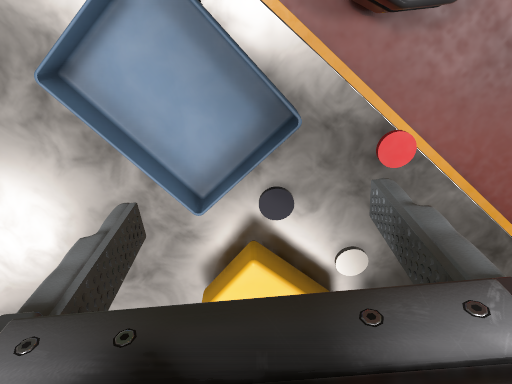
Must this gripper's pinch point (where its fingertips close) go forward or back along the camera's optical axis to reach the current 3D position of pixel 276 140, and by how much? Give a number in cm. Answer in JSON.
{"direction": "forward", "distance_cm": 23.8}

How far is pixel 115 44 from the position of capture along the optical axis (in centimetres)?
38.4

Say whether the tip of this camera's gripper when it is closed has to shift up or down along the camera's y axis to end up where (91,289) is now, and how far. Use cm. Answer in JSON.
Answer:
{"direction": "down", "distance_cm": 2.5}

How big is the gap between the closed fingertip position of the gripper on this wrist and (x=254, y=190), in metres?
0.306

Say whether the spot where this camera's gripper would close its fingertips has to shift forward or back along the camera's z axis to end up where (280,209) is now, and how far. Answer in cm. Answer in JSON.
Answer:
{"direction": "forward", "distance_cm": 31.0}

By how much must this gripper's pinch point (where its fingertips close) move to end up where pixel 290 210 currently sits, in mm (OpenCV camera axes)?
(49, 18, 311)

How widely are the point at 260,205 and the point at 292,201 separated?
0.045 meters

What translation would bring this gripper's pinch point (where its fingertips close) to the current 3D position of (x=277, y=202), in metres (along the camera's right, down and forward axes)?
(0.031, 0.006, 0.305)

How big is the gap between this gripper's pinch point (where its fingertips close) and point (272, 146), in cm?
24.1

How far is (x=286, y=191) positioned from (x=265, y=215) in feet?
0.154

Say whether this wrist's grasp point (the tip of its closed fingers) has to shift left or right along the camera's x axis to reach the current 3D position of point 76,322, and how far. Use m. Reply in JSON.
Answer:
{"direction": "left", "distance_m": 0.039}

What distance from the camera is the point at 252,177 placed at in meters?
0.461

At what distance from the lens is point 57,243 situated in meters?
0.504

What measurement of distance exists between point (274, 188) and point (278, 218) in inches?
1.85

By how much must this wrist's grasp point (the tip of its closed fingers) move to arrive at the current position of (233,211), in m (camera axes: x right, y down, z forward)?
(-0.032, 0.020, 0.320)

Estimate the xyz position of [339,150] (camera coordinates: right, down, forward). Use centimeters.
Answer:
(11.1, -5.5, 44.6)

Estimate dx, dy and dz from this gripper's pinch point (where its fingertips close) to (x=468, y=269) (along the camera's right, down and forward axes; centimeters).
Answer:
(6.0, 1.4, -6.9)

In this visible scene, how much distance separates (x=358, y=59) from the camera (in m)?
1.186

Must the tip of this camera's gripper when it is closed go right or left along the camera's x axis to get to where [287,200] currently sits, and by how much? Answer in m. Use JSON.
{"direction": "right", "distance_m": 0.044}

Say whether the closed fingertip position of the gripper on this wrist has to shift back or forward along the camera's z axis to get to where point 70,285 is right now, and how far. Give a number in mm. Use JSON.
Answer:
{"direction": "back", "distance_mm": 56}
